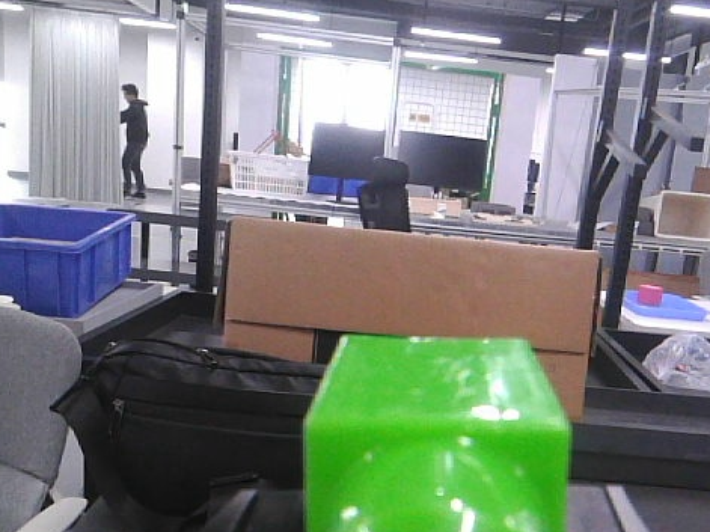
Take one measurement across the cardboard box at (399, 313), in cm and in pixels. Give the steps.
Actual span ≈ 48.9 cm
Opposite edges: (221, 292), (593, 336)
Apparent span = √((593 - 221)² + (336 - 292)²) = 375 px
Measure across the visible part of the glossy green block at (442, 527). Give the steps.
Actual span ≈ 3.0 cm
Opposite edges: (305, 527), (566, 527)
Apparent span = 566 - 305 = 261 px
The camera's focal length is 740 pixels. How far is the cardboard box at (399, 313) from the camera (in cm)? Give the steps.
Depth = focal length × actual span / apparent span = 740 × 48.9 / 375 = 96.5 cm
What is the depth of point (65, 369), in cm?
115.7
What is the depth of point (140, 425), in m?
0.73
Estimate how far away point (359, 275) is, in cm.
95.9
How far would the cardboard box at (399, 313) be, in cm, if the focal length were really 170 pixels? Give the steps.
Depth = focal length × actual span / apparent span = 170 × 48.9 / 375 = 22.2 cm
